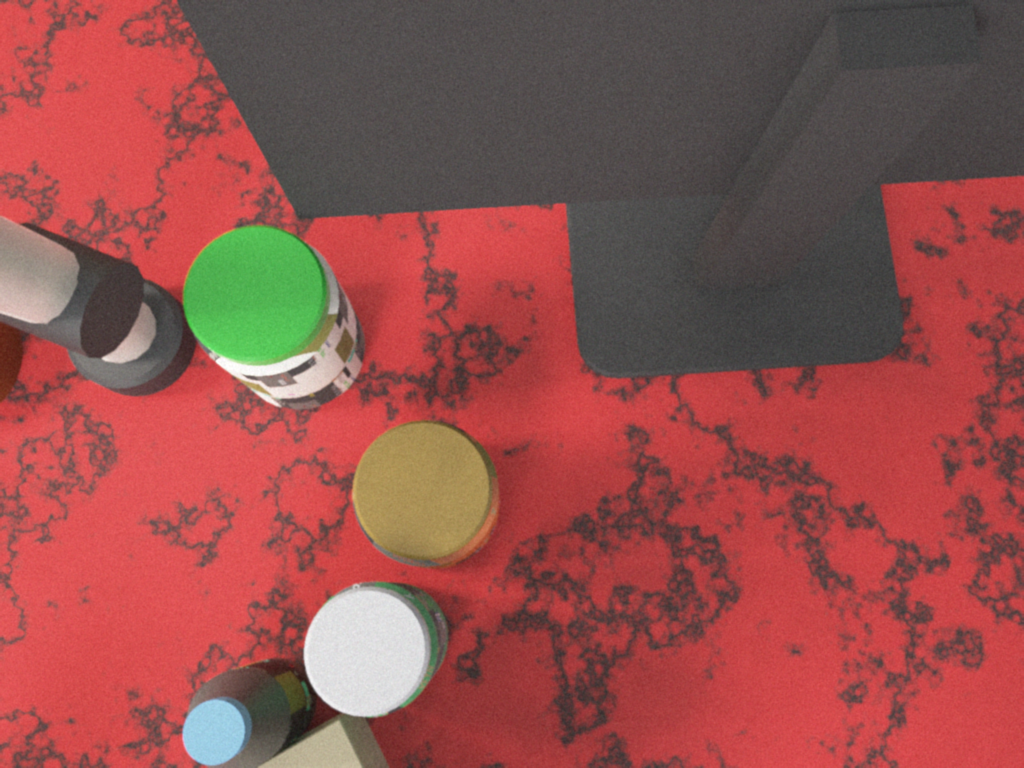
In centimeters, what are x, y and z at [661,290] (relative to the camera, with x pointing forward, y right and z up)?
(61.2, 10.1, 6.3)

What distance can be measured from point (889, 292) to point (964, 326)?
5.8 centimetres

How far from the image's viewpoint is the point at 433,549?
48.6 centimetres

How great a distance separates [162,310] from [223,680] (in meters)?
0.24

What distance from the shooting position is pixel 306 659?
0.45 meters

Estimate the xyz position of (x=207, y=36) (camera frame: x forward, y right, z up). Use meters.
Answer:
(0.344, -0.115, 0.132)

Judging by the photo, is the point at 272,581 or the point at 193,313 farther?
the point at 272,581

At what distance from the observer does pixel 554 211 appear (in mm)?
634

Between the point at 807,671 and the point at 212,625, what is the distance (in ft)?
1.23

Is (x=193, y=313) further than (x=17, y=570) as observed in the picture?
No

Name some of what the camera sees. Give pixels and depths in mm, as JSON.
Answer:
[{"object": "bottle", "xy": [249, 713], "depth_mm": 461}]

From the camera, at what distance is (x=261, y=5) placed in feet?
1.08

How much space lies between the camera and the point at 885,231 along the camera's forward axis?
623 millimetres

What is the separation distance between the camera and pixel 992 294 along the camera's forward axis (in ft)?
2.05

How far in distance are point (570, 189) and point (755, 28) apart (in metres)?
0.16

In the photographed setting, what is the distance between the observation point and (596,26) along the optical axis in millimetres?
355

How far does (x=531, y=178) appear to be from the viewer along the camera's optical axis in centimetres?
48.4
